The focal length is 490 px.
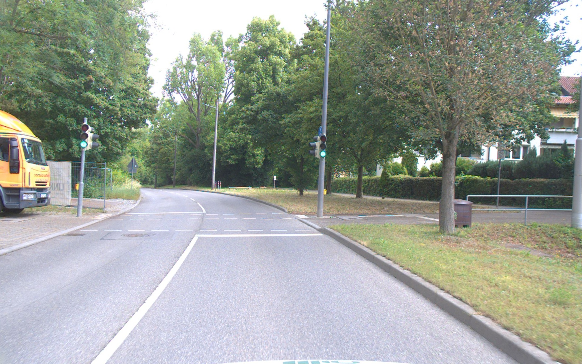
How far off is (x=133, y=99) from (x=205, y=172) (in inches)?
1516

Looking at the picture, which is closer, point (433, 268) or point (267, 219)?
point (433, 268)

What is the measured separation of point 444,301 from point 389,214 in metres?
15.0

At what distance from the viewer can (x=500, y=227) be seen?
15.3 metres

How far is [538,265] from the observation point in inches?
314

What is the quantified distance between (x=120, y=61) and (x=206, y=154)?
1927 inches

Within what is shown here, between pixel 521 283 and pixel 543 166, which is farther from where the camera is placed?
pixel 543 166

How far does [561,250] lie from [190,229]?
35.4 feet

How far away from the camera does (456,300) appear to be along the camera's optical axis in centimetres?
583

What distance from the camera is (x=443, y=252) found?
29.7ft

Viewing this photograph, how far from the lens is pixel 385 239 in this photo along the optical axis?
10773 millimetres

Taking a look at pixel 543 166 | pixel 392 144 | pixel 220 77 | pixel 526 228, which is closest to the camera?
pixel 526 228

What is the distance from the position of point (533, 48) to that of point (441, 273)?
5440mm

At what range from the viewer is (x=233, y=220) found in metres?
18.4

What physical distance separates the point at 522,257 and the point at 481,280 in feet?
9.75

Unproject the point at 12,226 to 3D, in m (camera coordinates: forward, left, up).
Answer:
(13.93, 8.06, -1.30)

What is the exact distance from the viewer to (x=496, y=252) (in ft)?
31.3

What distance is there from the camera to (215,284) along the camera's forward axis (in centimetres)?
714

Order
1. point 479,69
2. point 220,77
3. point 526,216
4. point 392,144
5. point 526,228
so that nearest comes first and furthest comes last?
point 479,69 → point 526,228 → point 526,216 → point 392,144 → point 220,77

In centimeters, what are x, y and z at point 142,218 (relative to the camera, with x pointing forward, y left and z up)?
(1874, 589, -144)

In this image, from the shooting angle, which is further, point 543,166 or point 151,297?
point 543,166

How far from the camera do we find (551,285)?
6.40 metres

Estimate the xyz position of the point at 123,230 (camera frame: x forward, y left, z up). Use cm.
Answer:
(1448, 509, -145)
